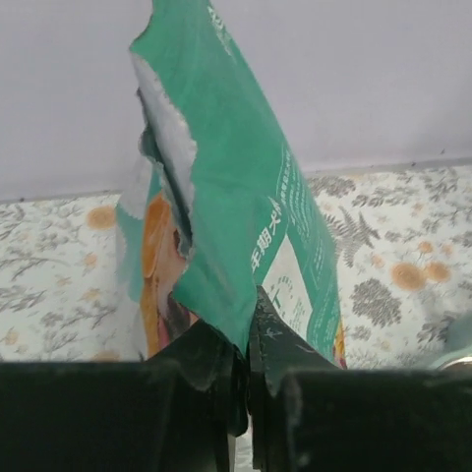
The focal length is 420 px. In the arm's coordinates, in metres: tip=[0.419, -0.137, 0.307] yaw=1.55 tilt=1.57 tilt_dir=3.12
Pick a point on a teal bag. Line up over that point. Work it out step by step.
Teal bag: at (222, 235)
Going straight down, the gripper lands at: (243, 293)
Offset right in the picture ≈ -0.008 m
Offset up in the picture ≈ -0.015 m (measured parallel to the ground, though from here the point appears above the landing spot)
Picture right, in the arm's axes = (cos(yaw), sin(yaw)) = (cos(1.55), sin(1.55)) = (0.021, 1.000)
Picture up, in the arm's axes = (-sin(yaw), cos(yaw)) = (-1.000, 0.021)
Move = offset right × picture right + offset up × picture up = -0.008 × (0.021, 1.000) + (-0.015) × (-1.000, 0.021) = (0.015, -0.008) m
Target = tip + move = (0.419, -0.137) + (0.015, -0.008) = (0.434, -0.145) m
Length of the move = √(0.015² + (-0.008)²) = 0.017 m
Already lined up (within 0.02 m)? 0.017 < 0.02, so yes
